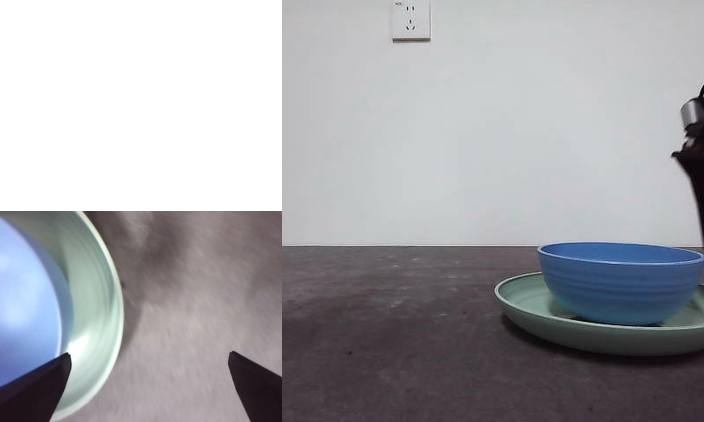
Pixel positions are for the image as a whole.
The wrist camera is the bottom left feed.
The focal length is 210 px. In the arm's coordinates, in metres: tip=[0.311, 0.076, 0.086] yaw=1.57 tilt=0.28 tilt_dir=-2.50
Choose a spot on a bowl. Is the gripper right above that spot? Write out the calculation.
Bowl: at (22, 299)
Spot straight below the gripper: (162, 332)
Offset right in the picture ~ -0.121 m
Offset up in the picture ~ 0.026 m
Picture right, in the arm's axes = (cos(yaw), sin(yaw)) = (cos(1.57), sin(1.57)) = (0.001, 1.000)
Picture up, in the arm's axes = (-sin(yaw), cos(yaw)) = (-1.000, 0.001)
Move = offset right * picture right + offset up * picture up = -0.121 * (0.001, 1.000) + 0.026 * (-1.000, 0.001) = (-0.026, -0.121) m
Target = tip + move = (0.311, 0.076) + (-0.026, -0.121) = (0.285, -0.045) m
Length of the move = sqrt((-0.026)**2 + (-0.121)**2) = 0.124 m
Lined up (within 0.02 m)? 0.124 >= 0.02, so no
